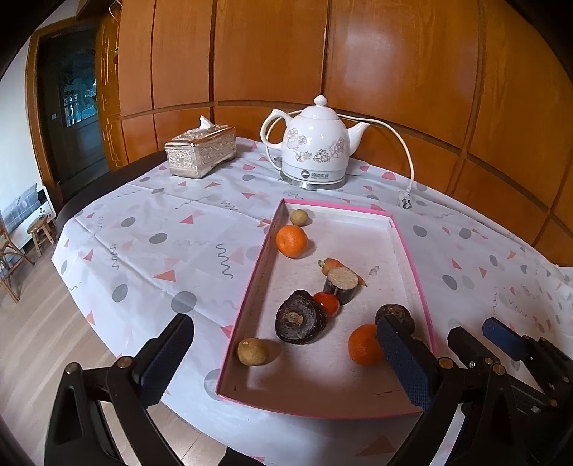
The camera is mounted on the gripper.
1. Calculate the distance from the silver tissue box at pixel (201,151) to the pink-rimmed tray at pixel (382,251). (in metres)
0.433 metres
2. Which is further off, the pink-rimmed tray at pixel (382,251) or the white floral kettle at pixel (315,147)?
the white floral kettle
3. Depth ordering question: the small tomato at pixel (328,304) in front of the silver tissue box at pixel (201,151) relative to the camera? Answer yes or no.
yes
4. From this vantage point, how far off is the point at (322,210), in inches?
13.9 inches
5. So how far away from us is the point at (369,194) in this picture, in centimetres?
44.3 centimetres
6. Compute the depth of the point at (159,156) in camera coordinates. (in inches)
24.9 inches
